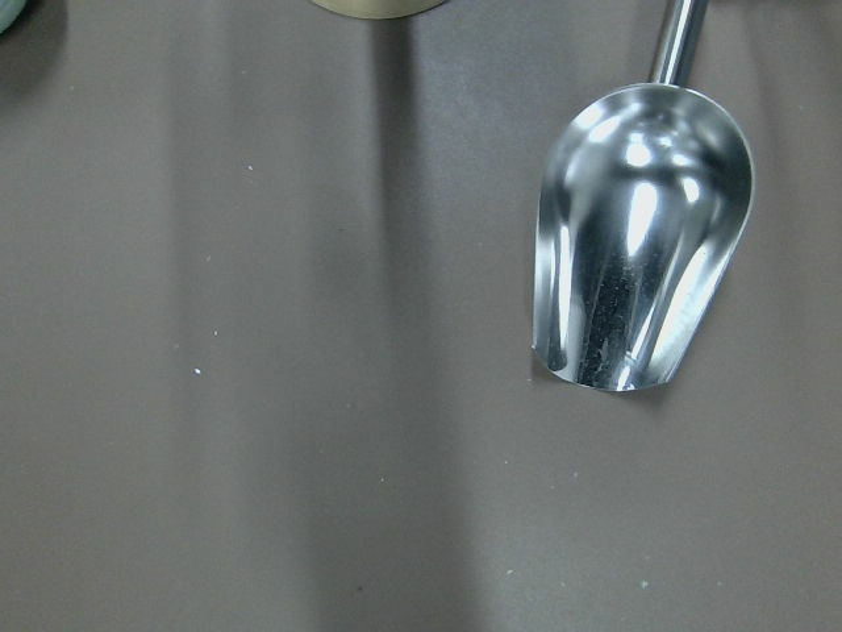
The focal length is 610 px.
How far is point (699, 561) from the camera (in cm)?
30.7
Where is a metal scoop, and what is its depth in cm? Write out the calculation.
Pixel: (647, 187)
Endpoints: (547, 171), (747, 215)
Size in the image = sqrt((747 - 547)**2 + (215 - 171)**2) = 205 px
Real size ~ 9.6 cm
Distance = focal length * real size / size in the image = 610 * 9.6 / 205 = 28.6 cm
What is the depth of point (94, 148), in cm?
36.0
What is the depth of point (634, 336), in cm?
30.3
